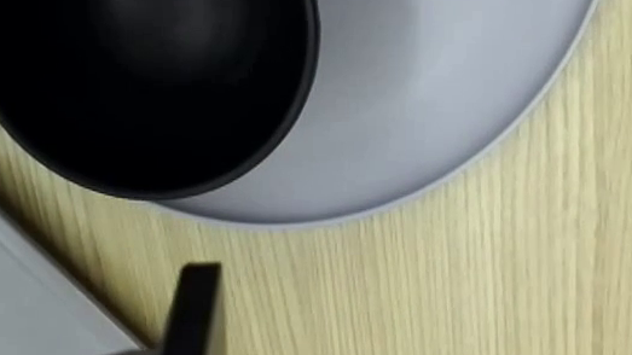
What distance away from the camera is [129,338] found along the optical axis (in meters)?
0.388

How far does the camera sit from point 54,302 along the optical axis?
393mm

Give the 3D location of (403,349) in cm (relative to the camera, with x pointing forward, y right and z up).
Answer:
(40.4, 4.0, -7.9)

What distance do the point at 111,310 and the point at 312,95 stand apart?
0.136 meters

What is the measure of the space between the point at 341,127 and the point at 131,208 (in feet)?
0.323

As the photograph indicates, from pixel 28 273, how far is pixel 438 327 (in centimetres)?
18.5

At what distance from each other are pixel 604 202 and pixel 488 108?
0.067 meters

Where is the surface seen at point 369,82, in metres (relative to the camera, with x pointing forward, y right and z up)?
(0.366, 0.022, 0.039)

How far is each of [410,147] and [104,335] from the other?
15.9 centimetres

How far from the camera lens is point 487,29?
35.7 centimetres

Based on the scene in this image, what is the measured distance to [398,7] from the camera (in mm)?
357

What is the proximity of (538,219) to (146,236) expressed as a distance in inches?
6.71

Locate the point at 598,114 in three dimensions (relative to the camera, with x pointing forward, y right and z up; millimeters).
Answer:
(368, 116, 26)

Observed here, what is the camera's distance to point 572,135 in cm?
37.1

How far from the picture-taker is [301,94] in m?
0.303

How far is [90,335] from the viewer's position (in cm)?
39.7

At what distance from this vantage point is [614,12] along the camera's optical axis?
1.167 feet

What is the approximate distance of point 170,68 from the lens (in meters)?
0.358
